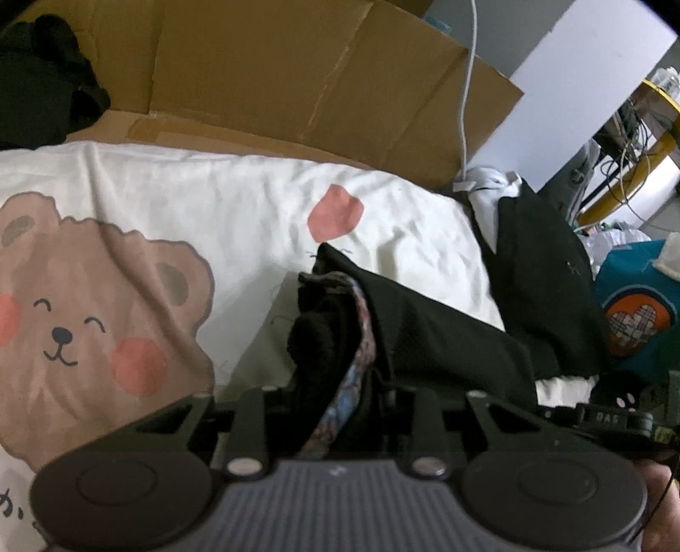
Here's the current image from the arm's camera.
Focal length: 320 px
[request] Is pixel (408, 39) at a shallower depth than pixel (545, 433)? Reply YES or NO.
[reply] NO
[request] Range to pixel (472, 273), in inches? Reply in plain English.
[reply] It's about 13.6 in away.
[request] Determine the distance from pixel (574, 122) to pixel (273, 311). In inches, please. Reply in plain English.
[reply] 21.3 in
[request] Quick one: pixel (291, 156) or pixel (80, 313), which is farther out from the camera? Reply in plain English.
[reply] I'd go with pixel (291, 156).
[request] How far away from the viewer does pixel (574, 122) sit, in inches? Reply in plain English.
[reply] Looks like 13.4 in.
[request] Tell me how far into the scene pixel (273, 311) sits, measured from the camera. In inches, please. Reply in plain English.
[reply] Depth: 8.4 in.
